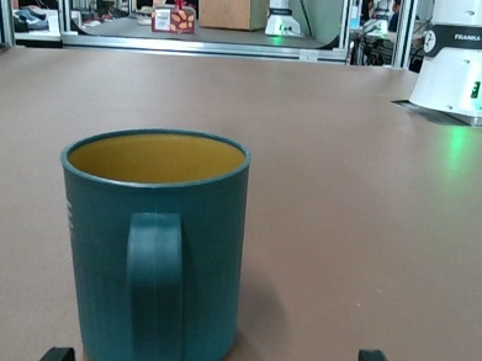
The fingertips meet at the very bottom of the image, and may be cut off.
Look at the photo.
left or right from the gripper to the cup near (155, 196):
left
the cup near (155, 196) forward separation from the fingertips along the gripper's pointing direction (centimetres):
1.5
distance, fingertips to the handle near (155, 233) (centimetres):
4.8
